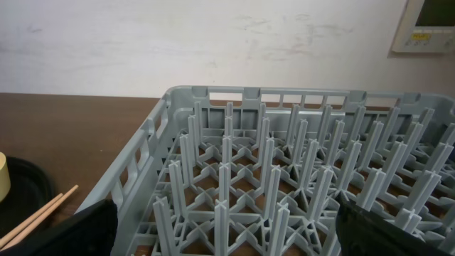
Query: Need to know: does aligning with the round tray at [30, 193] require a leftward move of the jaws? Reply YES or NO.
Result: YES
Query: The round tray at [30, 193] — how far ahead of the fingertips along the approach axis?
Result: Roughly 7.0in ahead of the tips.
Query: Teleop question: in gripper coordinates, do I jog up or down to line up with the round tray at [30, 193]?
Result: Shift down.
